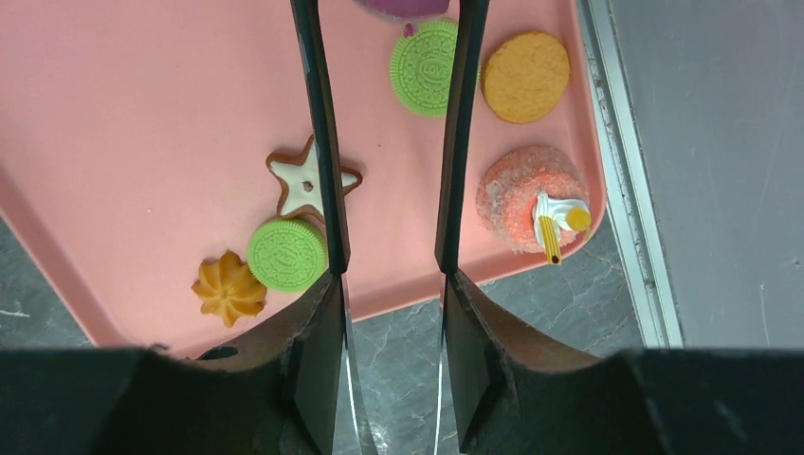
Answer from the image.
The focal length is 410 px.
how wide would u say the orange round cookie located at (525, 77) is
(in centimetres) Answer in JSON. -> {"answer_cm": 4.4}
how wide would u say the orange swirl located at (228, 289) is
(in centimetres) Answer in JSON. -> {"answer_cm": 3.9}
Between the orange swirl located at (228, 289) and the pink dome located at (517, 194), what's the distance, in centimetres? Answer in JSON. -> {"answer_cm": 16.5}
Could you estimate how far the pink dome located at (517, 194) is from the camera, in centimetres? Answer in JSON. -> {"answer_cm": 19.7}
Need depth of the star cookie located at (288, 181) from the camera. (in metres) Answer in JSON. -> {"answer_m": 0.212}
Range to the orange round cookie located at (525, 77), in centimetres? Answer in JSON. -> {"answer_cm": 19.8}
